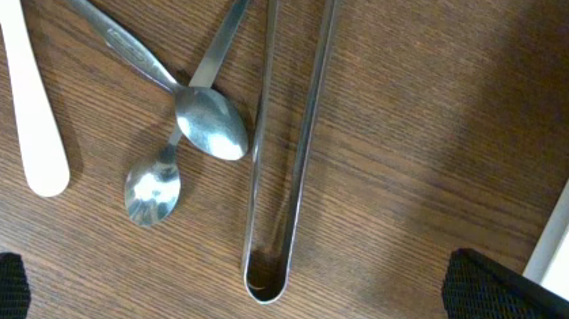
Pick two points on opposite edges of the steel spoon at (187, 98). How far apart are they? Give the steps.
True size: about 11.0 cm
Endpoints: (94, 6), (244, 155)
Size in pixels = sqrt((244 - 94)^2 + (155 - 6)^2) = 211 px
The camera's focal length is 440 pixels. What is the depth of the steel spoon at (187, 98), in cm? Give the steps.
Distance = focal length * true size / size in pixels = 440 * 11.0 / 211 = 22.9 cm
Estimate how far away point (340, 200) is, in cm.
23.2
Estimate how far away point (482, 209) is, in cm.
23.4
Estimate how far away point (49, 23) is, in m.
0.23
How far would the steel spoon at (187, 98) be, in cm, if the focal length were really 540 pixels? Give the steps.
Distance = focal length * true size / size in pixels = 540 * 11.0 / 211 = 28.2 cm
